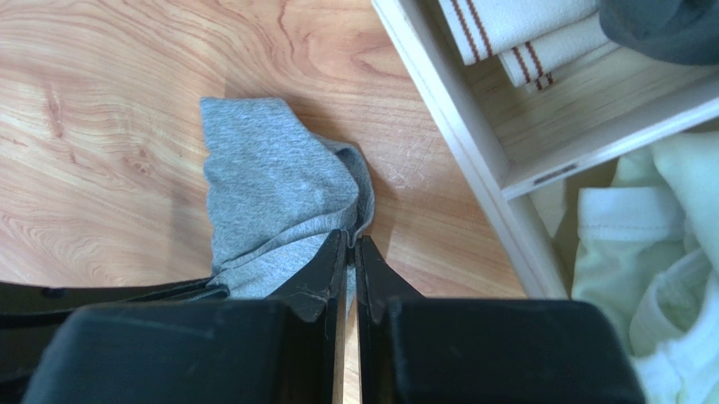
gripper lateral delta to the divider tray near 451,118 ... Right 26 millimetres
